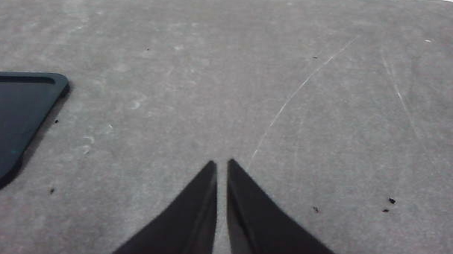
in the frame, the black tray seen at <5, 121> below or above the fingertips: above
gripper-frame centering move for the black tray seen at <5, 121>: 197 mm left and 66 mm down
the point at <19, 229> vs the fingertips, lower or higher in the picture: lower
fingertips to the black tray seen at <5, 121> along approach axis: 174 mm
